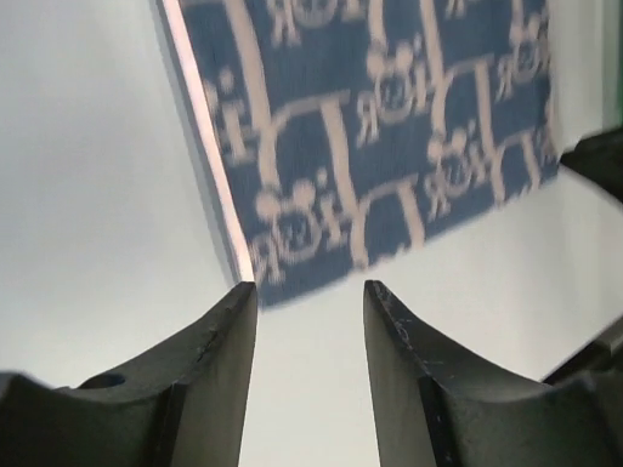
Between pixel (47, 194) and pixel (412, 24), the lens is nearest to pixel (47, 194).
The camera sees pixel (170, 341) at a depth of 96 millimeters.
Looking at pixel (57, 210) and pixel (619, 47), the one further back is pixel (619, 47).
